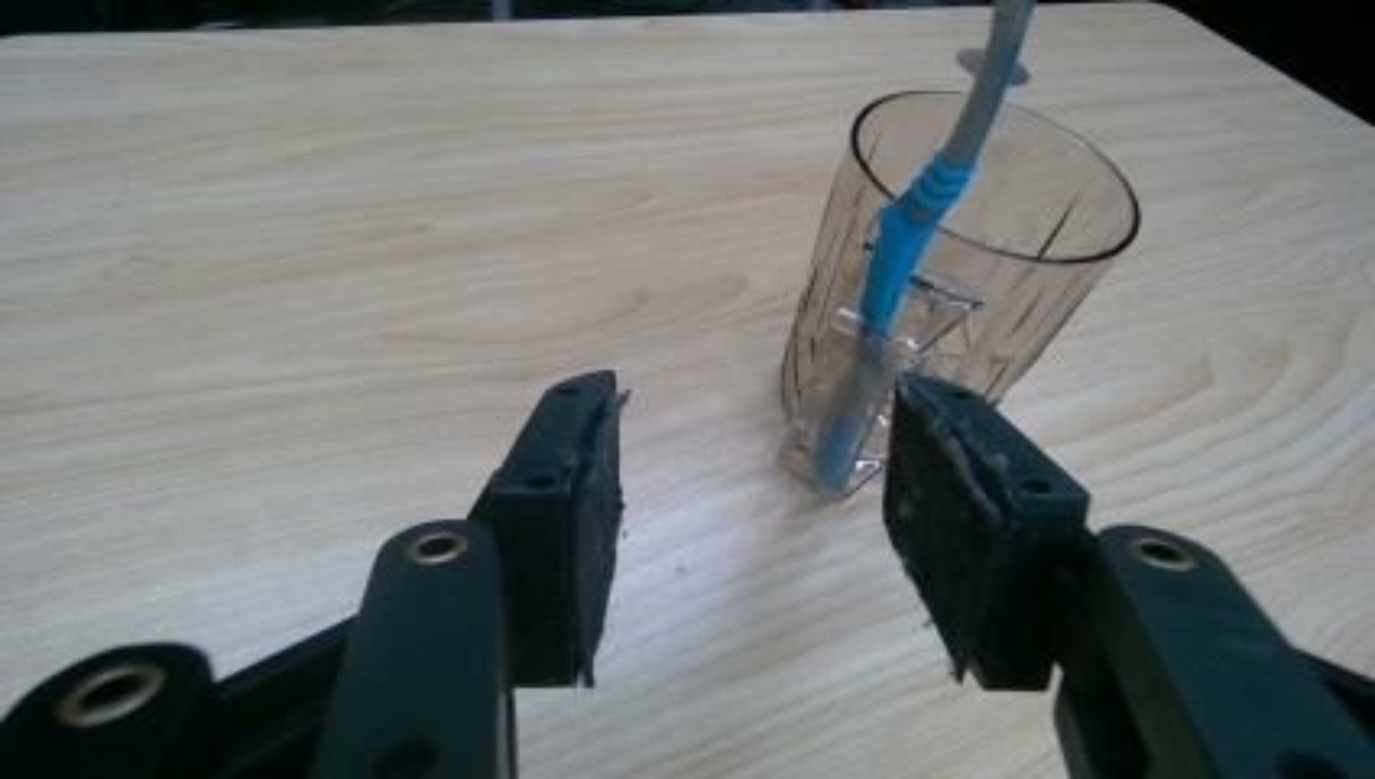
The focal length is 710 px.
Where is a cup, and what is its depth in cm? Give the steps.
Position in the image: (1042, 219)
Edge pixels: (781, 445), (1043, 118)
Apparent size = √((1043 - 781)² + (445 - 118)²) = 419 px
Real size ≈ 12.4 cm
Depth = focal length × real size / apparent size = 710 × 12.4 / 419 = 21.0 cm
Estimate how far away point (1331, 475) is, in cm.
27.2
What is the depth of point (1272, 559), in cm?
24.2
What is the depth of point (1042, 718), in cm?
19.6
